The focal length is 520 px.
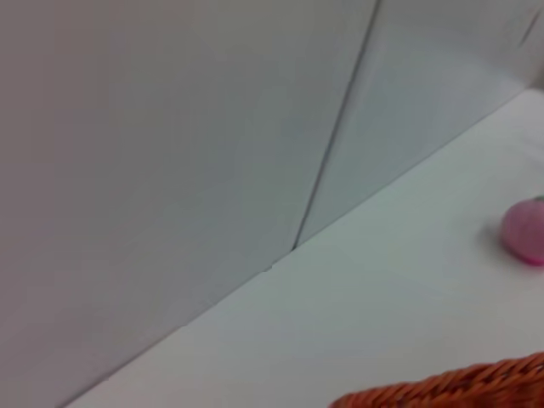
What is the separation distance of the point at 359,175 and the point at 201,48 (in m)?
0.263

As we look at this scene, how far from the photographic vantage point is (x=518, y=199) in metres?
0.571

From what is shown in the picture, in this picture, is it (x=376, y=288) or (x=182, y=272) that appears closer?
(x=182, y=272)

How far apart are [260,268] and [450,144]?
34.3cm

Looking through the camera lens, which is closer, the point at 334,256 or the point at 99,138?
the point at 99,138

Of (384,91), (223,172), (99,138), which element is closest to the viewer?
(99,138)

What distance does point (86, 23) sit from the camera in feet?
0.560

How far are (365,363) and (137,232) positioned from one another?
0.201 meters

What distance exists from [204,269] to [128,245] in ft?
0.277

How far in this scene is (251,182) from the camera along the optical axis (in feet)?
1.030

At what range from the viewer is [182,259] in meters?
0.305

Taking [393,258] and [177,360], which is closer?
[177,360]

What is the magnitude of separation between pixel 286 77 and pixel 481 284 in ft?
0.938

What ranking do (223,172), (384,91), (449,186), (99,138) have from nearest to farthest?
(99,138) → (223,172) → (384,91) → (449,186)

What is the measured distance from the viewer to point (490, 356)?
39.6 cm

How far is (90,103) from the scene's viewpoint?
19.0 centimetres

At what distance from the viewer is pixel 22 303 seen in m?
0.225

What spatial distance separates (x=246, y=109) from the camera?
26.5 cm

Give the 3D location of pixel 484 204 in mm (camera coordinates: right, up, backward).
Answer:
(230, 2, -550)

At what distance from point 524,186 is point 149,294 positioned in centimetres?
47.0

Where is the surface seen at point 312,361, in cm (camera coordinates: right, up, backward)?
(3.2, -10.8, -36.0)

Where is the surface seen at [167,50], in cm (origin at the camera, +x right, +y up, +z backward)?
(-3.9, 6.1, -20.3)

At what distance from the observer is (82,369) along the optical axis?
293 mm
